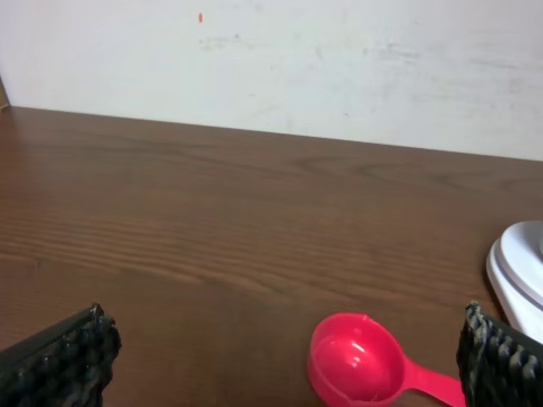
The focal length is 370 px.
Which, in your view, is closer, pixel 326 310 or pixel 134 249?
pixel 326 310

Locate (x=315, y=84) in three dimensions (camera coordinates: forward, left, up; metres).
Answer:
(0.544, -0.065, 0.178)

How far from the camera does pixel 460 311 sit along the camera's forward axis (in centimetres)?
30.3

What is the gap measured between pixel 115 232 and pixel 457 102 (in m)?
0.494

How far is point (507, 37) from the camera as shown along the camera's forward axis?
0.478 metres

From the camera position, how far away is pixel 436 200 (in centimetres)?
44.9

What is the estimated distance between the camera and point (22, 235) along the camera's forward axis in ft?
1.195

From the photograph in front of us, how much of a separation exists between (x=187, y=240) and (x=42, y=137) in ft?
1.097

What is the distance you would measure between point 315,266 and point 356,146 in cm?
28.5

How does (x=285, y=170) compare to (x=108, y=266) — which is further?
(x=285, y=170)

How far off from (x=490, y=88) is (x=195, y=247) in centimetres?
47.1

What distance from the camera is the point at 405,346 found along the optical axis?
273 mm

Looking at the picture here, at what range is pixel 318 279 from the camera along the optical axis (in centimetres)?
32.9

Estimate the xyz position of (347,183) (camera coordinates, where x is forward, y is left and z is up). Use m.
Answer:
(0.475, -0.100, 0.026)

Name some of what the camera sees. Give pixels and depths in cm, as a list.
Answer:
- scoop (365, 362): 25.0 cm
- white wall (321, 57): 52.2 cm

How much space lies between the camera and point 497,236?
39.2 cm

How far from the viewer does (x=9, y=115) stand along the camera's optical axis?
609mm

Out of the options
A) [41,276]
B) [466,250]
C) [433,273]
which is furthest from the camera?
[466,250]
